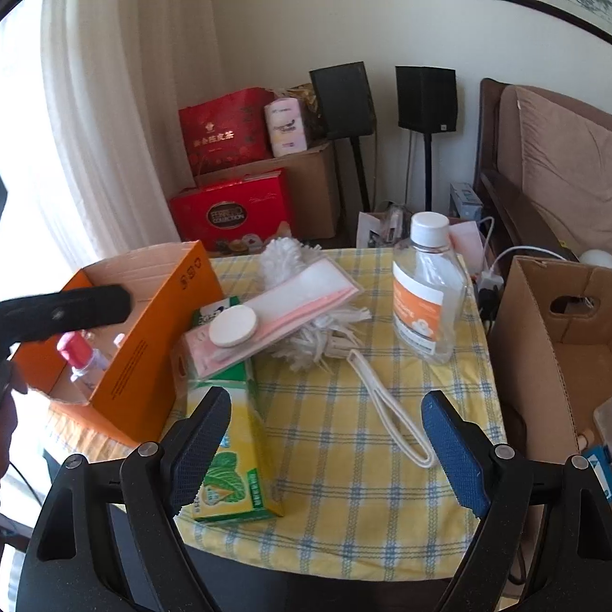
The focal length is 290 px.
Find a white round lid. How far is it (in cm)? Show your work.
Position in the image: (235, 324)
Edges: (210, 339), (256, 313)
Size in the image = sqrt((256 - 210)^2 + (339 - 313)^2) = 53 px
Actual size: about 4.9 cm
Distance from the camera = focal length * actual size / size in the image = 290 * 4.9 / 53 = 26.8 cm
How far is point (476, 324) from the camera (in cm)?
28.7
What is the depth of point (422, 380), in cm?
25.2
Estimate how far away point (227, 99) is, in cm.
55.7
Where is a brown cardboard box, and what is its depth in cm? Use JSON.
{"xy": [557, 366], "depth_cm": 16.5}
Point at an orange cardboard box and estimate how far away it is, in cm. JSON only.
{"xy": [169, 281], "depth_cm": 26.9}
